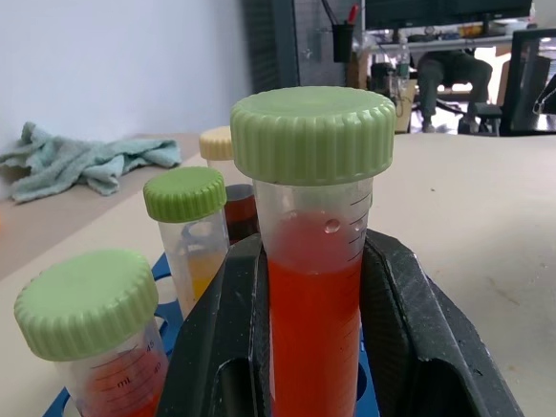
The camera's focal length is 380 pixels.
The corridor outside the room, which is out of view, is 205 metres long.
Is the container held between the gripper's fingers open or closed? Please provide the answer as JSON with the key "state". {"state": "closed"}
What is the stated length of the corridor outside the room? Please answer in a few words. 205 metres
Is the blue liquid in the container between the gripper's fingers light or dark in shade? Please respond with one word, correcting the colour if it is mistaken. Red
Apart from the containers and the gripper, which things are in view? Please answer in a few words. Cloth, blue rack, pen holder, monitor, chair
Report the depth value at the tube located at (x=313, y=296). 8.2 cm
